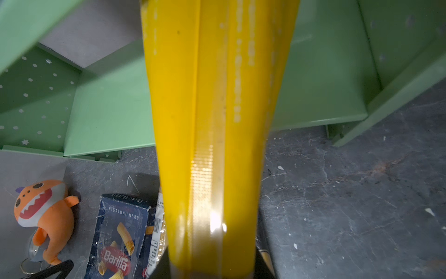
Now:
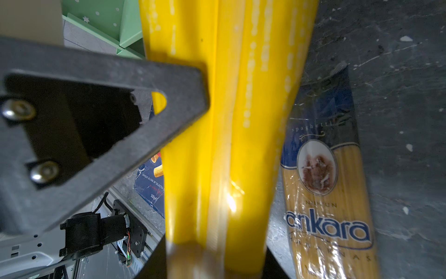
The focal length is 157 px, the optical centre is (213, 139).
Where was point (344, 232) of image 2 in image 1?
out of view
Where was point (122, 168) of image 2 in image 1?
moved
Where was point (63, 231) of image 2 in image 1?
out of view
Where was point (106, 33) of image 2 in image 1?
[48, 149]
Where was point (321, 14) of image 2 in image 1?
hidden
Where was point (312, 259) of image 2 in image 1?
out of view
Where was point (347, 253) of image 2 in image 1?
out of view
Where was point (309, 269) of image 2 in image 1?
out of view
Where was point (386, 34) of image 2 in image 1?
[270, 162]
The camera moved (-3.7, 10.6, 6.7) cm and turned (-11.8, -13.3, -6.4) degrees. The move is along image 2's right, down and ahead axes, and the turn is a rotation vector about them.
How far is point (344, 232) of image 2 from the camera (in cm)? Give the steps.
Same point in image 1: out of view, so can't triangulate
Depth ≈ 15.3 cm
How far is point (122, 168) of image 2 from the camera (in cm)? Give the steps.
Same point in image 1: it moved, so can't triangulate
Depth ≈ 6.6 cm
